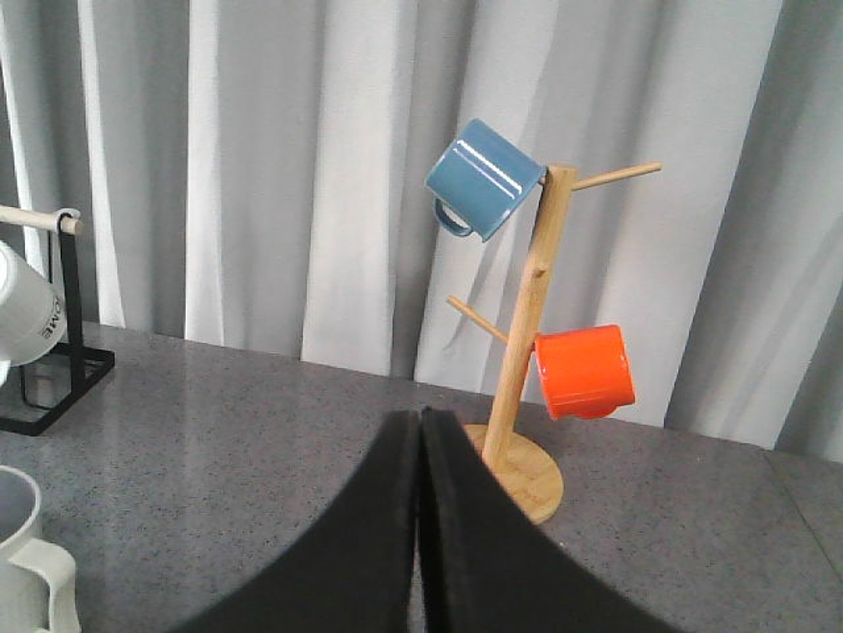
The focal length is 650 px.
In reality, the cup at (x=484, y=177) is 6.6 centimetres wide.
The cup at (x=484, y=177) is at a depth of 47.1 centimetres.
